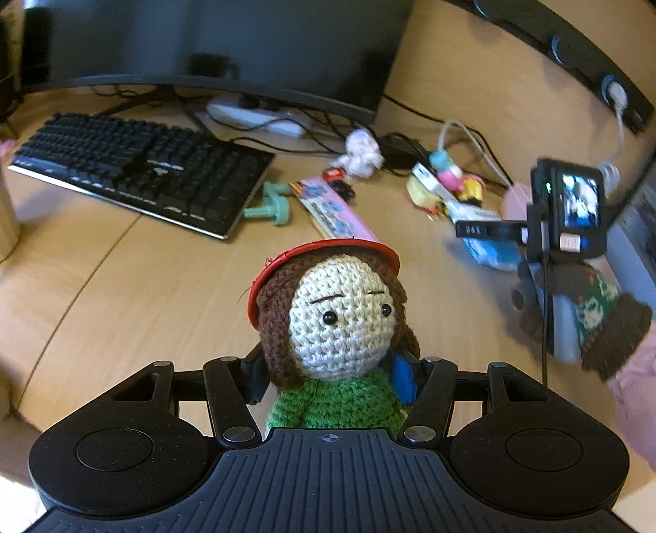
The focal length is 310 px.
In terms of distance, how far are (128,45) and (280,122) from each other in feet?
0.968

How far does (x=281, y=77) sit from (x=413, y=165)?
0.250 meters

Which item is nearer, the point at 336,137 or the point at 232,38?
the point at 232,38

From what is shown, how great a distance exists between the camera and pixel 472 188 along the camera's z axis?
423 mm

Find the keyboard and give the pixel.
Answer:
(135,164)

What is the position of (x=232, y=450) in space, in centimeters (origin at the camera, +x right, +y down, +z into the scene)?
(-2.0, 3.8, 5.4)

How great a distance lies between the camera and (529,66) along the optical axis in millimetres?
346

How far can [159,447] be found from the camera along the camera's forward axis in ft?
0.164

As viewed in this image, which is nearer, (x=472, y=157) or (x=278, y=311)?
(x=278, y=311)

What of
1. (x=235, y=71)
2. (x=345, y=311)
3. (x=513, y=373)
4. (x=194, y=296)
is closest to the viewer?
(x=513, y=373)

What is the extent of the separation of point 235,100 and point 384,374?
1.678ft

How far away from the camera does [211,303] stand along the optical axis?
243 mm

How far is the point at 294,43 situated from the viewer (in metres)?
0.301

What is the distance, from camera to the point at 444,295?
316 millimetres

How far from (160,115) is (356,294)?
529 mm

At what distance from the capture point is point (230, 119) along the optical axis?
0.451 m

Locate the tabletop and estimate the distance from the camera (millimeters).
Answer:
[135, 287], 230 millimeters

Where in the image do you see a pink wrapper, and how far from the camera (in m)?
(334, 211), 0.321 m

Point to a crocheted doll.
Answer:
(334,324)

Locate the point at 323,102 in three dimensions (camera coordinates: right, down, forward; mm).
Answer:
(-8, -211, 345)

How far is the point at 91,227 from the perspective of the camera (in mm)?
254
